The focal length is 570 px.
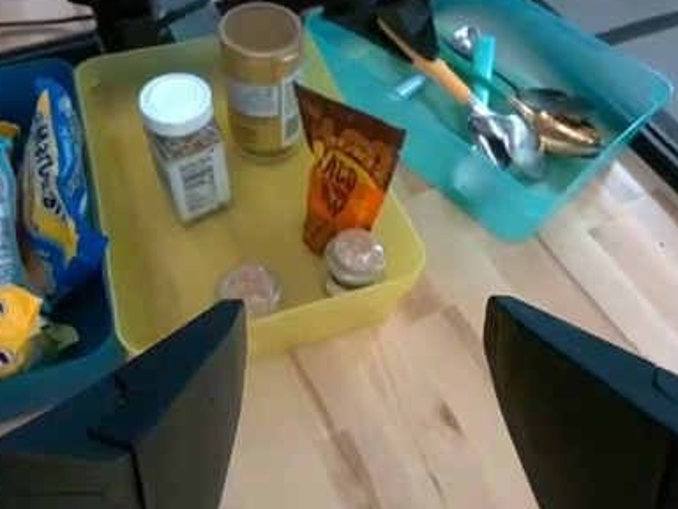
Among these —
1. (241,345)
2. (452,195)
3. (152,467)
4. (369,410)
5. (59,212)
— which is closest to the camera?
(152,467)

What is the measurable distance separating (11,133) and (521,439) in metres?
0.437

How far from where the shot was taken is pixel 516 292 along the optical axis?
0.422m

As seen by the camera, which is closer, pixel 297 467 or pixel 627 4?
pixel 297 467

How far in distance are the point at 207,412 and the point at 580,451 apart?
0.053 m

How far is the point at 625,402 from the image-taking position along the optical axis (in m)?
0.072

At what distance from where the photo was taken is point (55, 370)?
304 millimetres

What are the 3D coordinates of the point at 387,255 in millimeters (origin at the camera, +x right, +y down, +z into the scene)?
(31, 0, 374)

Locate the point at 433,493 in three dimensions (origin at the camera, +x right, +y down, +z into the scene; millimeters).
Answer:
(55, 140, 344)

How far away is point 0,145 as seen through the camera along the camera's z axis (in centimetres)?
34.5

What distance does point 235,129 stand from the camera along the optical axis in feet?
1.467

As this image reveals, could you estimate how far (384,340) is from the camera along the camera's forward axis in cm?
39.5

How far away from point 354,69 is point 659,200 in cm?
27.5

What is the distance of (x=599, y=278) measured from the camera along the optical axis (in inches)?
17.06

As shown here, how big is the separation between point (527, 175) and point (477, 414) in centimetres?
20.8

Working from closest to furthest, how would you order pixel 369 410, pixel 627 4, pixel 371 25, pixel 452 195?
1. pixel 369 410
2. pixel 371 25
3. pixel 452 195
4. pixel 627 4

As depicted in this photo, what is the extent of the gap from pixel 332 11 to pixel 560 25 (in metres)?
0.224

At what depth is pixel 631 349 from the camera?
0.403 meters

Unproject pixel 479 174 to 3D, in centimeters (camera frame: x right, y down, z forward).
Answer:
(10.0, -5.8, 41.0)

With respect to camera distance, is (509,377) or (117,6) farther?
(117,6)

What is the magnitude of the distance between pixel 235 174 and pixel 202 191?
63 mm

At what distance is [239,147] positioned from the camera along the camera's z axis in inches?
18.31

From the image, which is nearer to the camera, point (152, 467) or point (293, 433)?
point (152, 467)
